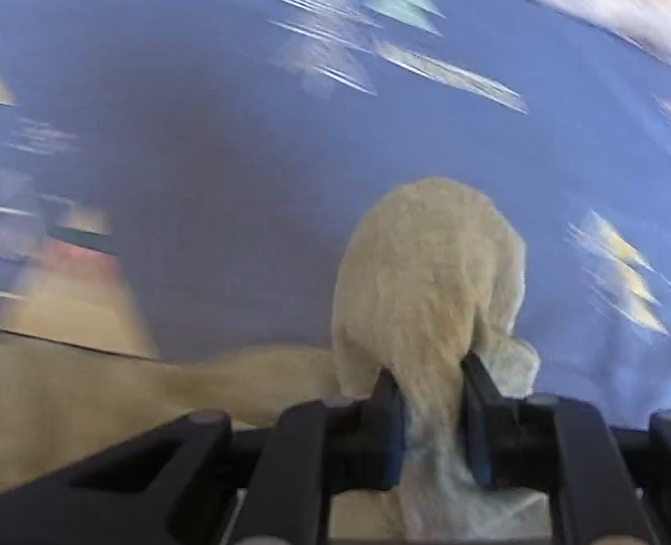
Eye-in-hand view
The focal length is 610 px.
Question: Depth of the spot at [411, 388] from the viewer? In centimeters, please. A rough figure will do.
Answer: 13 cm

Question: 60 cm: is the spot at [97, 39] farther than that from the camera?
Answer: No

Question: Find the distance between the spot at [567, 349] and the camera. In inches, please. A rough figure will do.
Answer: 17 in

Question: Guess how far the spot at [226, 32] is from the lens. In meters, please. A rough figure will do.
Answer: 0.51 m

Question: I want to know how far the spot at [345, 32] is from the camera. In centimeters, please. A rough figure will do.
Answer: 58 cm

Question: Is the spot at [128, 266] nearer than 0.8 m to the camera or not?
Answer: Yes

